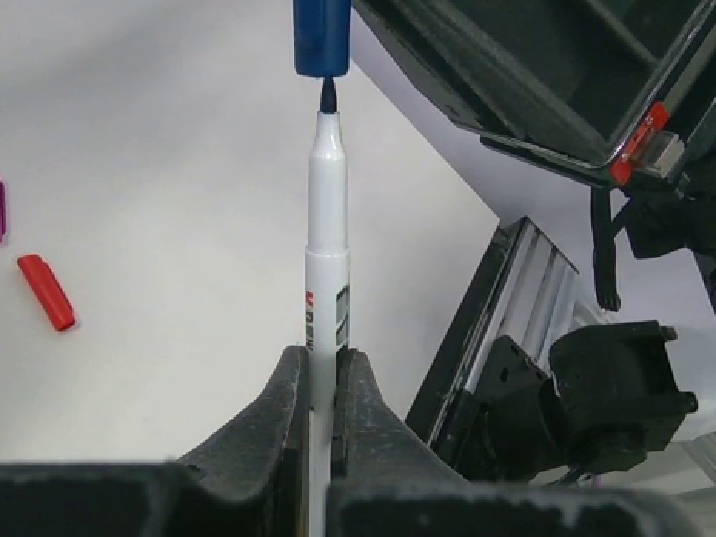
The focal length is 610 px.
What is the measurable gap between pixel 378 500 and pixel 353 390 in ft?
0.26

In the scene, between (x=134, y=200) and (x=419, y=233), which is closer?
(x=134, y=200)

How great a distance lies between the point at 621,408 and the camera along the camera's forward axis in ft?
1.17

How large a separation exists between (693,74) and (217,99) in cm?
38.1

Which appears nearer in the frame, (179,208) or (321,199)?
(321,199)

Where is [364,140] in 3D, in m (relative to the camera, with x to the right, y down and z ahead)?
(0.006, -0.117, 0.562)

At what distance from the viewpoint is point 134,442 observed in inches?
11.96

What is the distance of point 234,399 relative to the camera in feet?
1.15

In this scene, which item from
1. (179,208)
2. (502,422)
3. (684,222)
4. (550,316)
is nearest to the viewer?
(684,222)

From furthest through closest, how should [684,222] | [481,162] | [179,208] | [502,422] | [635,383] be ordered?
[481,162] → [502,422] → [179,208] → [635,383] → [684,222]

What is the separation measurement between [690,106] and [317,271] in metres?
0.10

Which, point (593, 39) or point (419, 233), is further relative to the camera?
point (419, 233)

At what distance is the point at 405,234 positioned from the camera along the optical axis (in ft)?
1.75

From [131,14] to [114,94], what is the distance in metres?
0.09

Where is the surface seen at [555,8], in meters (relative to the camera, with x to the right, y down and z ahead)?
(0.042, -0.055, 0.130)

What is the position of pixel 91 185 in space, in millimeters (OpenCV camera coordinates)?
(-159, -49, 360)

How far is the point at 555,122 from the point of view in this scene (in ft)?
0.44

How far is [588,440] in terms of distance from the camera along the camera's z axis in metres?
0.38

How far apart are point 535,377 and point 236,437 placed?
47.5 centimetres

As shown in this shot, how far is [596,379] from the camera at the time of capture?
372 millimetres

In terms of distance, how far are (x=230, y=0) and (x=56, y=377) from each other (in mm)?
376

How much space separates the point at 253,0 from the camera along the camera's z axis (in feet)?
1.82

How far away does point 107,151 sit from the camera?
1.243 ft
